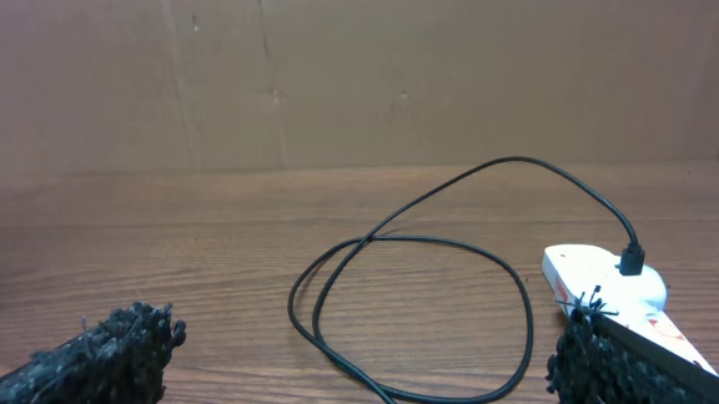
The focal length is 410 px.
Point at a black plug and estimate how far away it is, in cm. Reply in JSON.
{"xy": [632, 259], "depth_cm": 28.7}
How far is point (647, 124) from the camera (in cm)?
59.0
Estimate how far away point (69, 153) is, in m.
0.67
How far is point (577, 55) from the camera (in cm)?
55.8
